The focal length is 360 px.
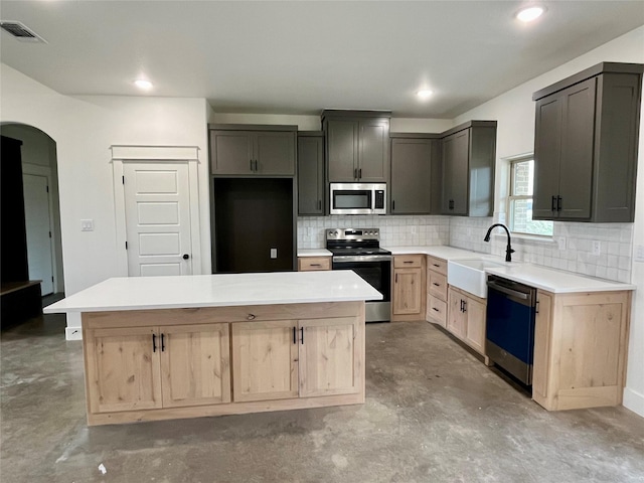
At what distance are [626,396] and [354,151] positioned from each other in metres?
3.45

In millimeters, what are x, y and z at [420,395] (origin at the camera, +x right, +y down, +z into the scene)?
(750, 1181, 2773)

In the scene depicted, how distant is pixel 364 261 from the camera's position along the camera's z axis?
4.36 metres

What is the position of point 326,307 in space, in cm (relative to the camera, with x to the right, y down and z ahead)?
(3, 45, 248)

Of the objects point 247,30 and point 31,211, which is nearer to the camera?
point 247,30

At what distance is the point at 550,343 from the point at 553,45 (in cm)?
220

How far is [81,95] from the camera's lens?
12.7 ft

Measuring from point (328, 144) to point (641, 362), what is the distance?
3546mm

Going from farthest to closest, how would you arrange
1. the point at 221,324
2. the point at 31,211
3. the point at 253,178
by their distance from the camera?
the point at 31,211 → the point at 253,178 → the point at 221,324

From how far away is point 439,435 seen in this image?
2.29 meters

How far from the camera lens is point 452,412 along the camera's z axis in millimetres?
2555

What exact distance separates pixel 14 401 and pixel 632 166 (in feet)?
15.6

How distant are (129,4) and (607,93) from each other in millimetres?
3099

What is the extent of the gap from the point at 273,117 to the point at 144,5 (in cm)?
255

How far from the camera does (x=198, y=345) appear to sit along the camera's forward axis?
7.84ft

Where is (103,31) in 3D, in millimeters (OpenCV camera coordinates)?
(-1529, -1465, 2533)

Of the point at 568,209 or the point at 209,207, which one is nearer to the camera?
the point at 568,209

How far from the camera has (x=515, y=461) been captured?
2043mm

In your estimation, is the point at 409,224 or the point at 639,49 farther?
the point at 409,224

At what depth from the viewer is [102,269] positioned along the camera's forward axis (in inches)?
160

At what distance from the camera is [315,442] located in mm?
2221

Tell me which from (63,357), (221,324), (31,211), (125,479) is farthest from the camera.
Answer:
(31,211)

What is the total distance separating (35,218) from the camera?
18.7 feet
